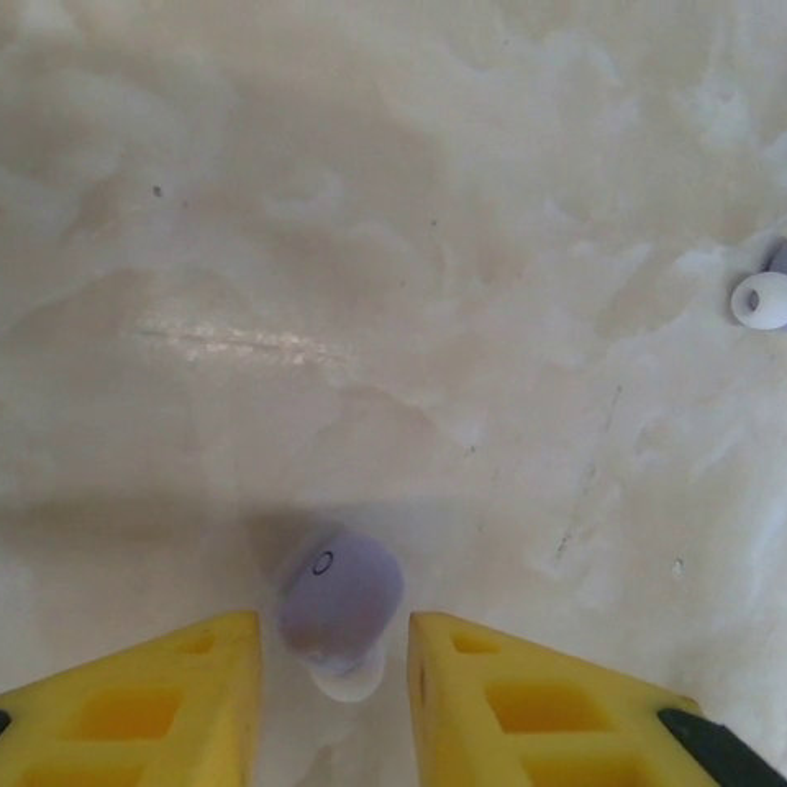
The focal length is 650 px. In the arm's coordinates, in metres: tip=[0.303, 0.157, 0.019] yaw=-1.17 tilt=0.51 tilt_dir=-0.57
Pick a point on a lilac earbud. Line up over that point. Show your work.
Lilac earbud: at (340, 602)
Going straight down, the gripper lands at: (334, 642)
Error right in the picture ~ 0.002 m
Error up in the picture ~ 0.006 m
Picture right, in the arm's axes = (cos(yaw), sin(yaw)) = (cos(-1.17), sin(-1.17)) = (0.390, -0.921)
Picture up, in the arm's axes = (-sin(yaw), cos(yaw)) = (0.921, 0.390)
Move = error right * picture right + error up * picture up = 0.002 * (0.390, -0.921) + 0.006 * (0.921, 0.390) = (0.006, 0.000) m
New position = tip + move = (0.303, 0.157) + (0.006, 0.000) = (0.309, 0.157) m
Distance to move = sqrt(0.006**2 + 0.000**2) = 0.006 m
Lined up before the move (within 0.02 m)? 0.006 < 0.02, so yes
